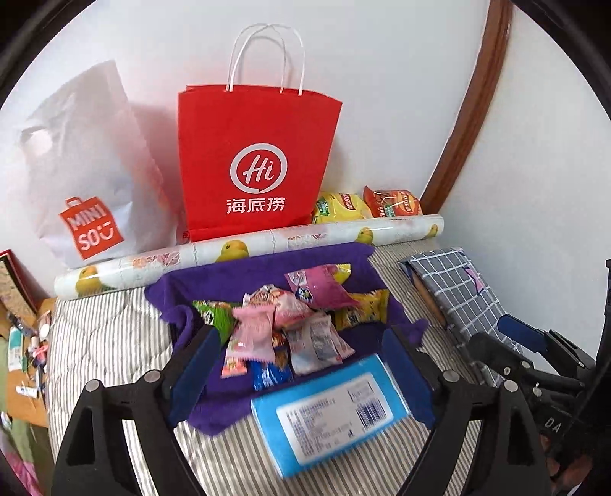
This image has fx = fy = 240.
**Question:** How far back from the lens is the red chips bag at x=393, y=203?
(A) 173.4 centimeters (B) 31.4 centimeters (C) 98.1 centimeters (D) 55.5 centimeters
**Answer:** (D) 55.5 centimeters

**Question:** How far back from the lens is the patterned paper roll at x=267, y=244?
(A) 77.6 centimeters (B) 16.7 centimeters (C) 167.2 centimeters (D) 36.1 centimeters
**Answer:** (D) 36.1 centimeters

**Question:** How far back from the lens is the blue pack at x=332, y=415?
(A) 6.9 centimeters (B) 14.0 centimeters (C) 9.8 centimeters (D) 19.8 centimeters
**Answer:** (D) 19.8 centimeters

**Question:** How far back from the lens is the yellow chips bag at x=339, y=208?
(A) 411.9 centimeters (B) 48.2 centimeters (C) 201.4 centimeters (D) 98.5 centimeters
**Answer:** (B) 48.2 centimeters

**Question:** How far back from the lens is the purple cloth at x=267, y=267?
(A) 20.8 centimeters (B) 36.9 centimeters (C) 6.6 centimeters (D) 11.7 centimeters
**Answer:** (B) 36.9 centimeters

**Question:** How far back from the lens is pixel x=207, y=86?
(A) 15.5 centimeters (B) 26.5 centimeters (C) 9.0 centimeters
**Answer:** (B) 26.5 centimeters

